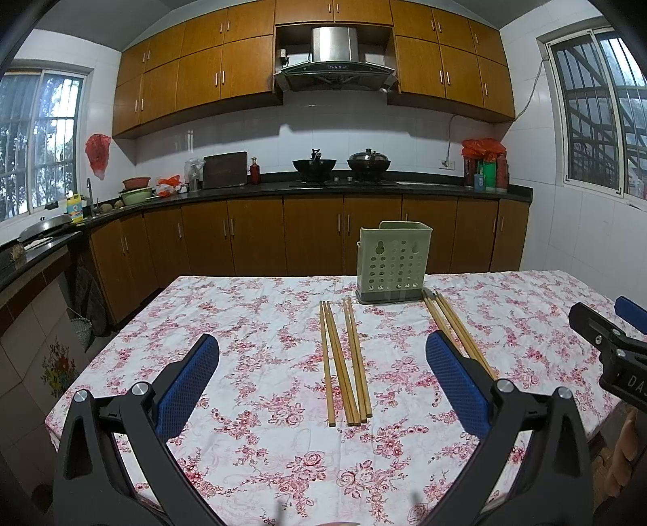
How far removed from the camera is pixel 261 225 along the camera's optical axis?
159.3 centimetres

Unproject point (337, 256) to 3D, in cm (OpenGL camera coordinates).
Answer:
(9.9, 4.0, -166.9)

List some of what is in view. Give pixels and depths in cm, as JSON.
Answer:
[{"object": "holder", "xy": [389, 263], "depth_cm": 44.1}, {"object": "floral table", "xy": [251, 324], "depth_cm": 40.6}]

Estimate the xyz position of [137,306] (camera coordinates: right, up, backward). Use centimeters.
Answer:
(-142.3, -33.4, -151.5)

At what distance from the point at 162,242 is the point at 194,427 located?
6.029 ft

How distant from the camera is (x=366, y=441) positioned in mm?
203

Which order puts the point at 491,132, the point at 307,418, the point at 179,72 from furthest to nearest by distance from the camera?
the point at 491,132
the point at 179,72
the point at 307,418

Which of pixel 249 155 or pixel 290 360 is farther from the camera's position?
pixel 249 155

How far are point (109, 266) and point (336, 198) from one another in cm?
159.6

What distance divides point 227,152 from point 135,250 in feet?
3.74

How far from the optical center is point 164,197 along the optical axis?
181.7 cm

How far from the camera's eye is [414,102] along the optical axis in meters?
1.66

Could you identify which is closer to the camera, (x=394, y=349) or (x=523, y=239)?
(x=394, y=349)

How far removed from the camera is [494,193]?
5.056 ft

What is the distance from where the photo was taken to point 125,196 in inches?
67.83

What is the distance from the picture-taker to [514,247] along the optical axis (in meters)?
1.61

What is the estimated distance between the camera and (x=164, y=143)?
6.211 ft

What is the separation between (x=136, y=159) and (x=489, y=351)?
9.874 ft
